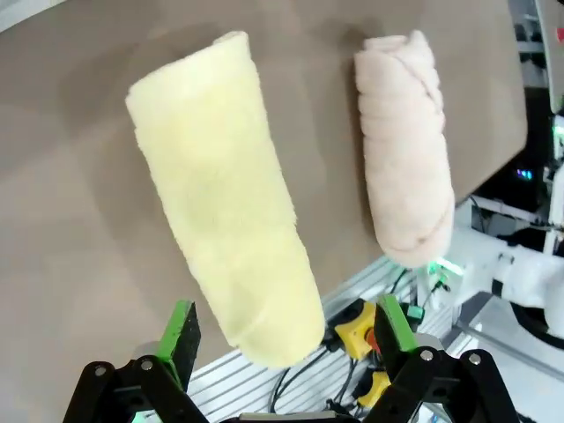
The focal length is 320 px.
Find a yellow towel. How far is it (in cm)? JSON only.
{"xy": [219, 202], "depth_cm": 17.1}
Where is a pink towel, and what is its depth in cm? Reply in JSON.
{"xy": [405, 149], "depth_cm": 25.0}
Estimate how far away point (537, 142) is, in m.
1.075
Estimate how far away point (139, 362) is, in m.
0.099
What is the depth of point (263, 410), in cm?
51.6
